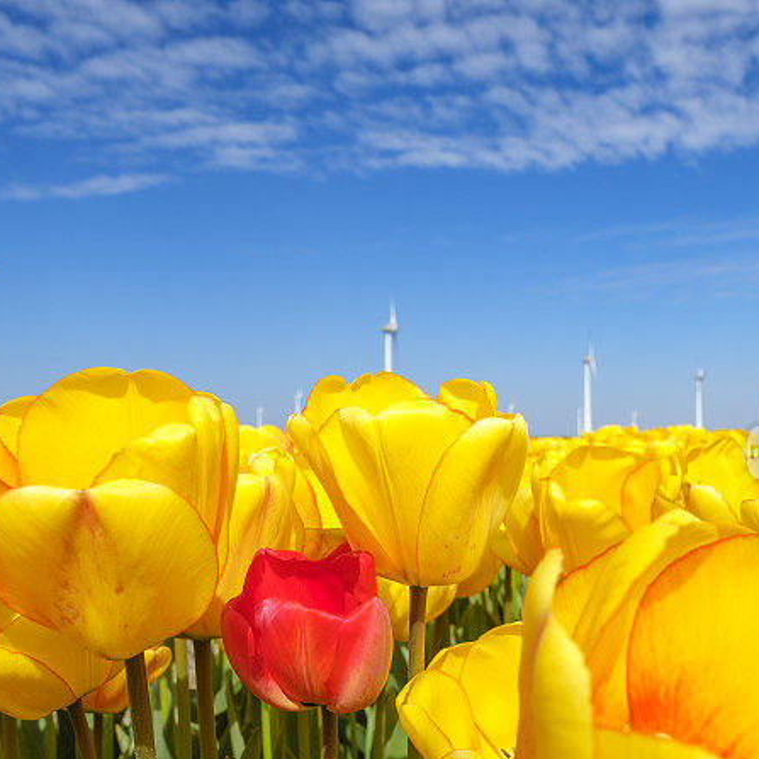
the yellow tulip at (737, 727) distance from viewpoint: 22 cm
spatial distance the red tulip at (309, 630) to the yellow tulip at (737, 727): 12 cm
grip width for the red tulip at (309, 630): 4 cm
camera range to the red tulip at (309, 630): 30 cm
